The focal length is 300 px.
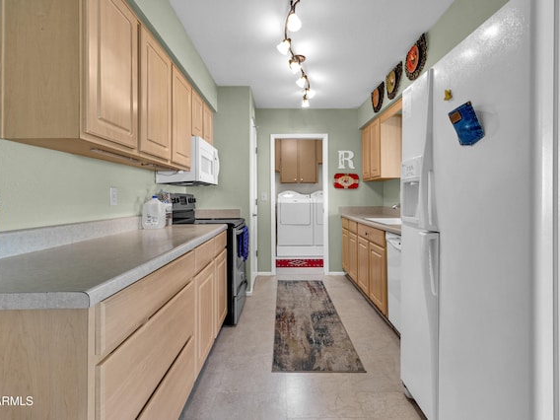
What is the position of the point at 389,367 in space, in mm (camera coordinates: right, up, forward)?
(732, -1048, 2016)

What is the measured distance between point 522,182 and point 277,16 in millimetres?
2055

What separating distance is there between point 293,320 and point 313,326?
21 centimetres

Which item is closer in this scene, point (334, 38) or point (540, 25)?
point (540, 25)

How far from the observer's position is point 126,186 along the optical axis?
6.81 ft

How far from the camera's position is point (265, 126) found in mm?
4402

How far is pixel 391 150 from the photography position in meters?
3.63

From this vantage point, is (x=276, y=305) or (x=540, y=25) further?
(x=276, y=305)

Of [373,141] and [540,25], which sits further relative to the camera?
[373,141]

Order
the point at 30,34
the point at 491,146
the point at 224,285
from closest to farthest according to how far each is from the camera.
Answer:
the point at 491,146 < the point at 30,34 < the point at 224,285

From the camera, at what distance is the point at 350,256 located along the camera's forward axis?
3.97 meters

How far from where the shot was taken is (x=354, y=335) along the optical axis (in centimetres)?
249

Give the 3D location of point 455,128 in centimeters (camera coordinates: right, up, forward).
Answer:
(69, 32, 119)

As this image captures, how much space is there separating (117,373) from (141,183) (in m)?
1.73

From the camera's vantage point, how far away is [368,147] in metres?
4.15

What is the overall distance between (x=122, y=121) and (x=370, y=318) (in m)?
2.57

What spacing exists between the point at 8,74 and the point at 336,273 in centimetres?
409

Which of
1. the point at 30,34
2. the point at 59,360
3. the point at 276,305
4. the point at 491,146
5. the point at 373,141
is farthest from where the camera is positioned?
the point at 373,141

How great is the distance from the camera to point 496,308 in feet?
3.21

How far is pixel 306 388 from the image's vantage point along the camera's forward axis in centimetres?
179

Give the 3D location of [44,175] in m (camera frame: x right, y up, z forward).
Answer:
(-1.06, 0.16, 1.35)

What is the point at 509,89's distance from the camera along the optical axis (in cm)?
92

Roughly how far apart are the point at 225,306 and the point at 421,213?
1783 millimetres
